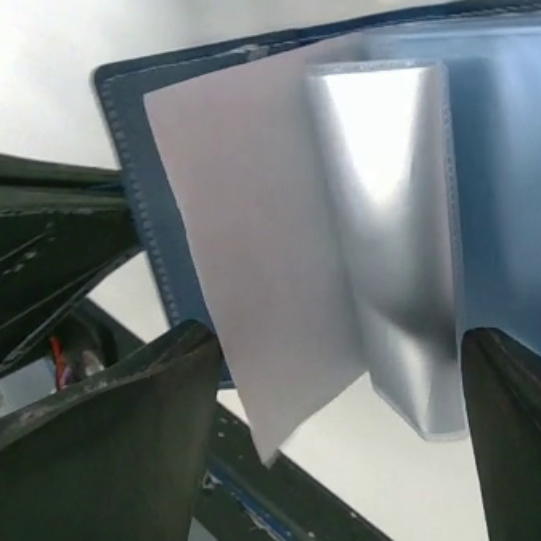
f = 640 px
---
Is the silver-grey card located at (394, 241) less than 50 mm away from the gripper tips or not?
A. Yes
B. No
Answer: A.
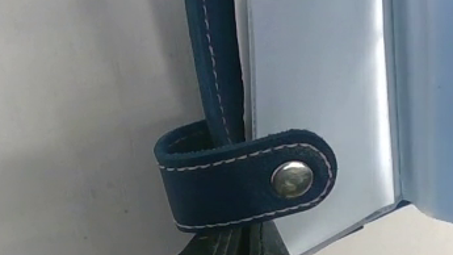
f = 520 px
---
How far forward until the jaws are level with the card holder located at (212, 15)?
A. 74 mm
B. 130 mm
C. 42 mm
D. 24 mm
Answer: D.
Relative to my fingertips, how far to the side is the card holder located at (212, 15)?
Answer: Left 7 mm.
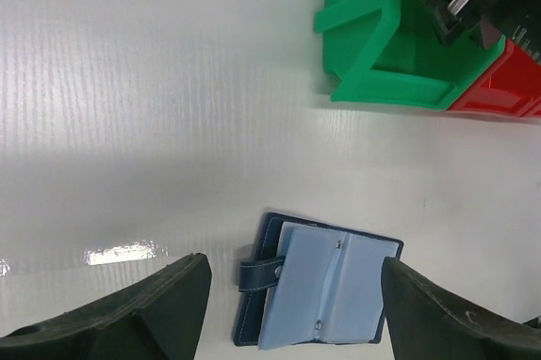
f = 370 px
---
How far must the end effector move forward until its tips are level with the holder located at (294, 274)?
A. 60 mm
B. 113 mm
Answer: A.
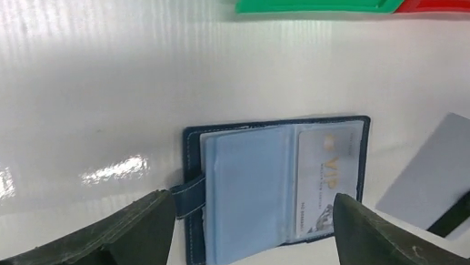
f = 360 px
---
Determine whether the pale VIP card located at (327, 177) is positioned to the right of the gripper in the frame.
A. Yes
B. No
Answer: A.
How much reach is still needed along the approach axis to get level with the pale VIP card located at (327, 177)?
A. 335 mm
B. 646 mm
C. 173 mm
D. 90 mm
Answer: D.
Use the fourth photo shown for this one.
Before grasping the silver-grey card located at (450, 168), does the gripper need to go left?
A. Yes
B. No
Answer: B.
